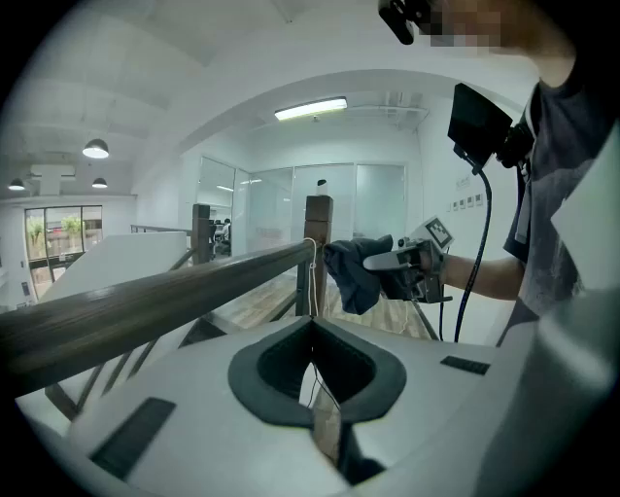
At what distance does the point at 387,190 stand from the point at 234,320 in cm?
304.8

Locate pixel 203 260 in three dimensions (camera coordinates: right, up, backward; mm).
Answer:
(-1255, -140, -1502)

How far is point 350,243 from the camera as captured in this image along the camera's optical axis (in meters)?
0.252

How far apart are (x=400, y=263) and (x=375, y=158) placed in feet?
9.467

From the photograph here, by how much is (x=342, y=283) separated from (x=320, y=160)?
9.831ft

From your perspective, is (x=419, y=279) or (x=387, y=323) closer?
(x=419, y=279)

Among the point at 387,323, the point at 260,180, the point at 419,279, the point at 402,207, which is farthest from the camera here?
the point at 260,180

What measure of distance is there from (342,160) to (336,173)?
274 mm

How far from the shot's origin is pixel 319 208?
84.2 cm

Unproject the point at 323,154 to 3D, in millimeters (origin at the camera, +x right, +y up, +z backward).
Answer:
(261, 1885, -2607)

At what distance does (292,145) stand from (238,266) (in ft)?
11.137

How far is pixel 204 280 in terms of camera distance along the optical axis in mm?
183

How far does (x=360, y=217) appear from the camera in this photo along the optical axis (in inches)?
102.05

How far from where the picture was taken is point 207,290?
18.7 cm

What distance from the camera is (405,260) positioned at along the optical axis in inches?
8.76

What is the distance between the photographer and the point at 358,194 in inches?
100.24

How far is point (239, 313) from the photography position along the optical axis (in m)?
1.537

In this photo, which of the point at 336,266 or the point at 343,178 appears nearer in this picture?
the point at 336,266

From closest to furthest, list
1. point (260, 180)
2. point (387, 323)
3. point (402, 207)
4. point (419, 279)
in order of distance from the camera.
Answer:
point (419, 279)
point (387, 323)
point (402, 207)
point (260, 180)

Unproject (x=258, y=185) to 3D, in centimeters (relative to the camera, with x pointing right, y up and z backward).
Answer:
(-123.8, 150.6, -320.7)

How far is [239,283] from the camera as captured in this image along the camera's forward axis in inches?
9.73

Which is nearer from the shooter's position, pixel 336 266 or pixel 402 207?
pixel 336 266

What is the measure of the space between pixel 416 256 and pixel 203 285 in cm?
34.6
